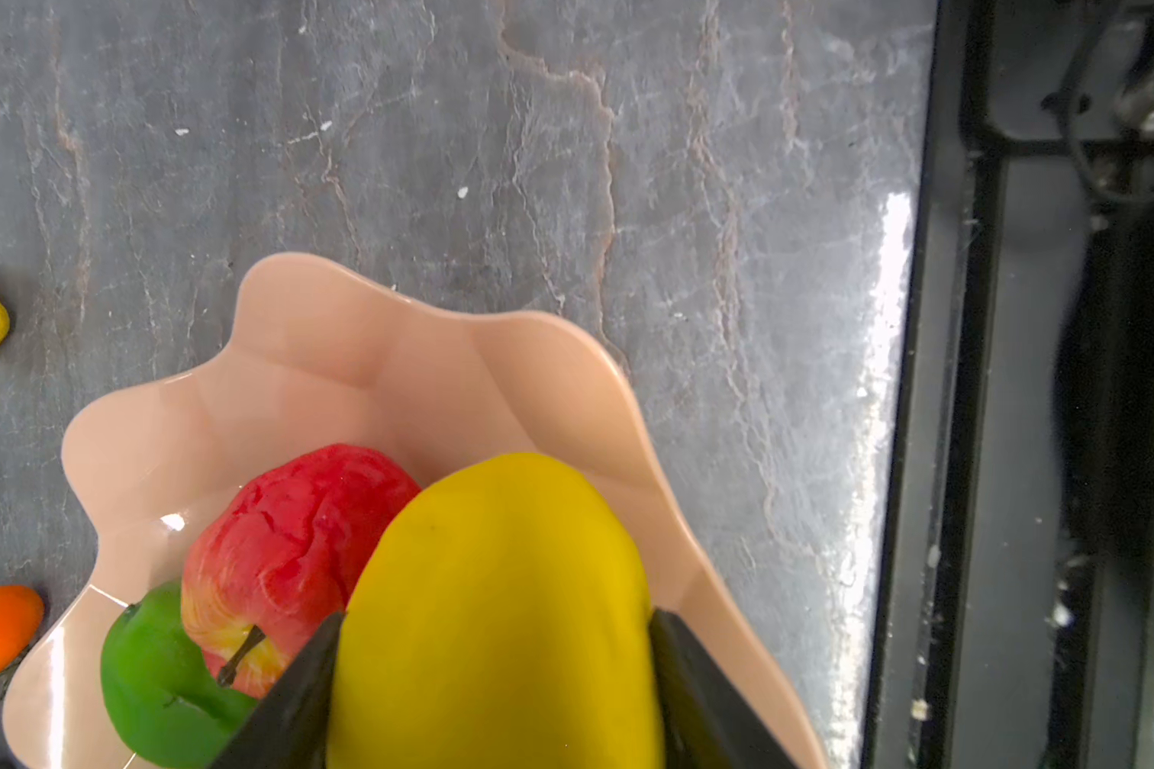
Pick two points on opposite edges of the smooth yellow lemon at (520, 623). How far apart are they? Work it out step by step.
Real size ≈ 4.8 cm
Edges: (343, 623), (648, 623)
Apparent size = 648 - 343 = 305 px
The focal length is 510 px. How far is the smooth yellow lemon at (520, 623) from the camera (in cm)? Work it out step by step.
Depth = focal length × real size / apparent size = 510 × 4.8 / 305 = 8.0 cm
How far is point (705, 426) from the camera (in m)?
0.177
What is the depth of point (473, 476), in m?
0.093
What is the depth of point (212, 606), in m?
0.143
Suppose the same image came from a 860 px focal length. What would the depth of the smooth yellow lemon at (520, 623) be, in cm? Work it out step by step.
Depth = focal length × real size / apparent size = 860 × 4.8 / 305 = 13.5 cm
